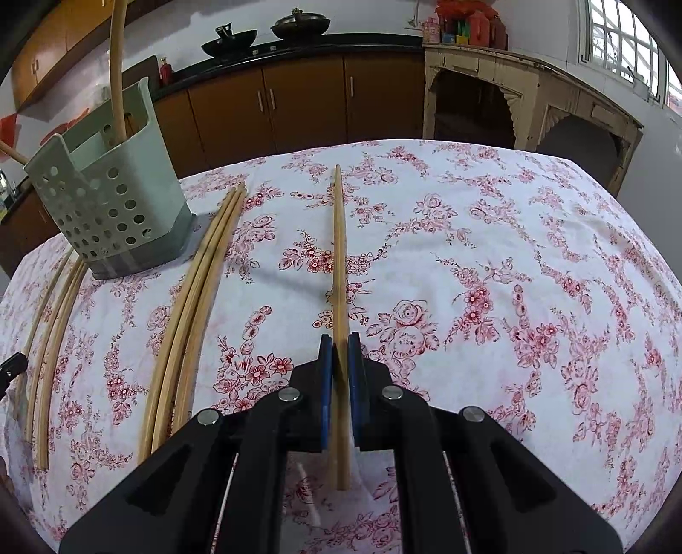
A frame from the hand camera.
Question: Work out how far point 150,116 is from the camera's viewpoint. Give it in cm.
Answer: roughly 12.7 centimeters

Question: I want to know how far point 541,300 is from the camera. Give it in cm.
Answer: roughly 13.9 centimeters

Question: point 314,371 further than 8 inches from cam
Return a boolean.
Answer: false

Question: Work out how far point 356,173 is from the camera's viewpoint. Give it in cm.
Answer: roughly 24.9 centimeters

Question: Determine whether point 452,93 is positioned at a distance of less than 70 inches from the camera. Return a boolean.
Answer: true

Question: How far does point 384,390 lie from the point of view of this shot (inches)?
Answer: roughly 3.1 inches

